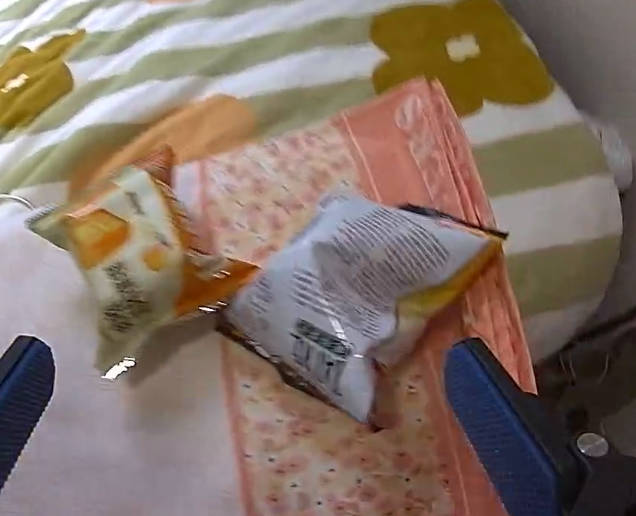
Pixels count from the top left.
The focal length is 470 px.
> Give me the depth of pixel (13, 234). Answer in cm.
30.2 cm.
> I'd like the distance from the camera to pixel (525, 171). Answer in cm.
50.4 cm.
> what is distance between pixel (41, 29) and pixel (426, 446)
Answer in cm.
89.4 cm.
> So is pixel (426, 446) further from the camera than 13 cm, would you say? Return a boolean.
True
